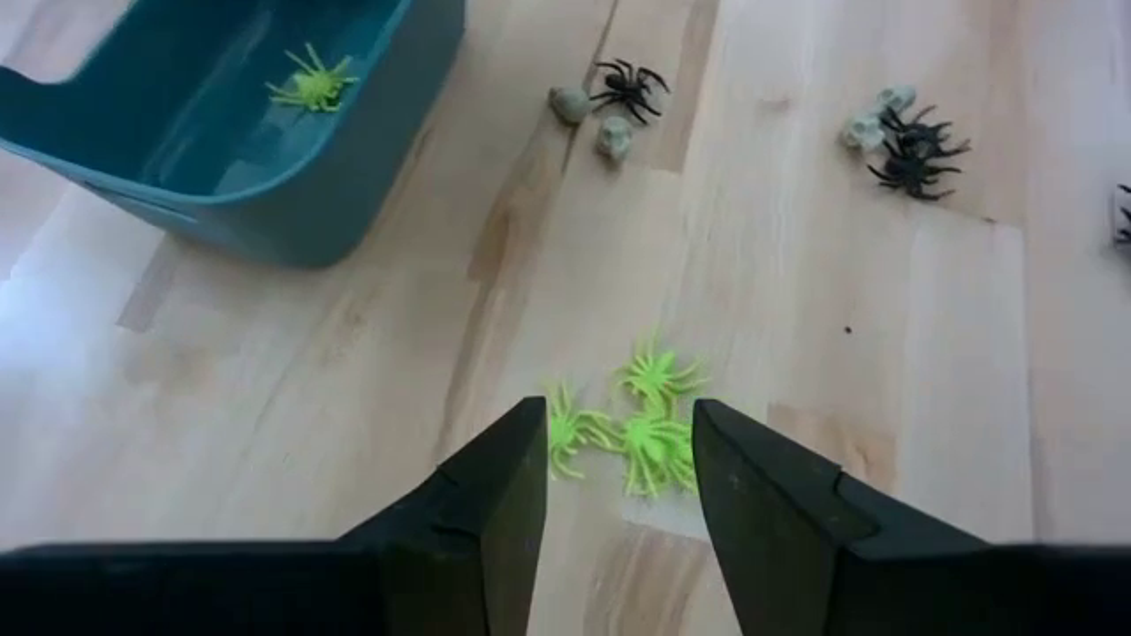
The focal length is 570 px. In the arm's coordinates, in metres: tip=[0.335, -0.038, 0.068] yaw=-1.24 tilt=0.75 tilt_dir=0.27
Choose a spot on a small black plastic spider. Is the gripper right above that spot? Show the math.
Small black plastic spider: at (905, 175)
Spot straight below the gripper: (590, 477)
Gap right in the picture ≈ 0.122 m
Gap up in the picture ≈ 0.112 m
Picture right, in the arm's axes = (cos(yaw), sin(yaw)) = (cos(-1.24), sin(-1.24)) = (0.325, -0.946)
Picture up, in the arm's axes = (-sin(yaw), cos(yaw)) = (0.946, 0.325)
Move = gap right · picture right + gap up · picture up = 0.122 · (0.325, -0.946) + 0.112 · (0.946, 0.325) = (0.146, -0.079) m
Target = tip + move = (0.335, -0.038) + (0.146, -0.079) = (0.481, -0.117) m
Length of the move = √(0.146² + (-0.079)²) = 0.166 m
Lined up (within 0.02 m)? 0.166 ≥ 0.02, so no
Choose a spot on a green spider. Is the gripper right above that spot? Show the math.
Green spider: at (320, 82)
Spot straight below the gripper: (590, 477)
Gap right in the picture ≈ -0.104 m
Gap up in the picture ≈ 0.147 m
Picture right, in the arm's axes = (cos(yaw), sin(yaw)) = (cos(-1.24), sin(-1.24)) = (0.325, -0.946)
Picture up, in the arm's axes = (-sin(yaw), cos(yaw)) = (0.946, 0.325)
Move = gap right · picture right + gap up · picture up = -0.104 · (0.325, -0.946) + 0.147 · (0.946, 0.325) = (0.105, 0.146) m
Target = tip + move = (0.335, -0.038) + (0.105, 0.146) = (0.440, 0.108) m
Length of the move = √(0.105² + 0.146²) = 0.180 m
Lined up (within 0.02 m)? 0.180 ≥ 0.02, so no
